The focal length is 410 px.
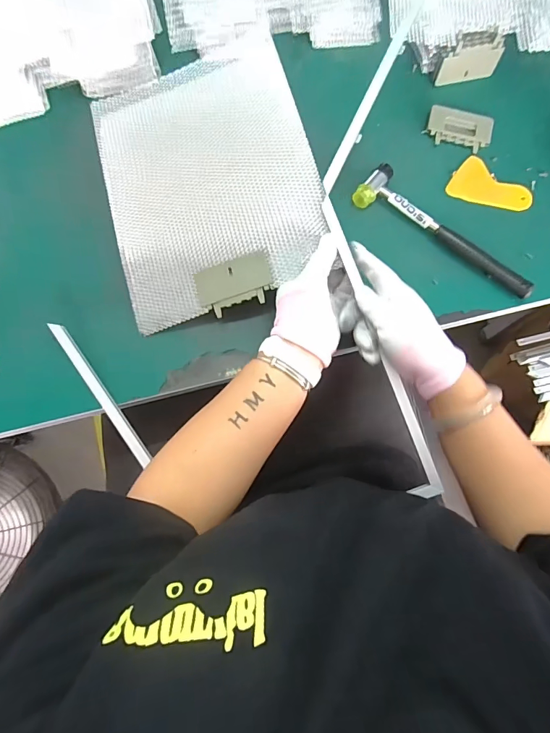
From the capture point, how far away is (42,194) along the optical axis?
20.35 inches

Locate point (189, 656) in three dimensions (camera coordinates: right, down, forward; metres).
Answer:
(-0.043, 0.146, 0.208)

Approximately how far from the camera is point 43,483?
1020 millimetres

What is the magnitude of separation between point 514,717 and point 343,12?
2.457ft

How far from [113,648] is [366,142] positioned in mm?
609

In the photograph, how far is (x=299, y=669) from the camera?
0.206 metres

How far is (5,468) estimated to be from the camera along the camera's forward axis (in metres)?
0.967

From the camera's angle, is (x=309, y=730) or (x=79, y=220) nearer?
(x=309, y=730)

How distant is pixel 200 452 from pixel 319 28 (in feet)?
1.983

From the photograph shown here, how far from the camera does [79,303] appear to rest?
0.493 m

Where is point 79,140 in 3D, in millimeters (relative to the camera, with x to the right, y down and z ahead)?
(-252, -292, 535)

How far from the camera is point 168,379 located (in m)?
0.477

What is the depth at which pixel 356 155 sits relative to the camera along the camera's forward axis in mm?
559

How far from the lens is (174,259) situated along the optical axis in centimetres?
48.7

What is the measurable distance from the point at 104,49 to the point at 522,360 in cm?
76.3

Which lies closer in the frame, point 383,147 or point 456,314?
point 456,314

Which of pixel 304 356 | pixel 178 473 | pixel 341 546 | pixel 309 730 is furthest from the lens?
pixel 304 356

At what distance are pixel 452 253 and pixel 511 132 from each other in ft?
0.703

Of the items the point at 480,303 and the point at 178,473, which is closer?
the point at 178,473

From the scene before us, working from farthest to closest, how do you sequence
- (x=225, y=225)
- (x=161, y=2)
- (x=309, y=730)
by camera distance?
(x=161, y=2), (x=225, y=225), (x=309, y=730)

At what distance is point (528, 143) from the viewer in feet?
1.836

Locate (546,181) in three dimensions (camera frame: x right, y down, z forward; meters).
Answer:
(0.355, -0.243, 0.543)

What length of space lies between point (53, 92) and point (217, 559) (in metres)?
0.648
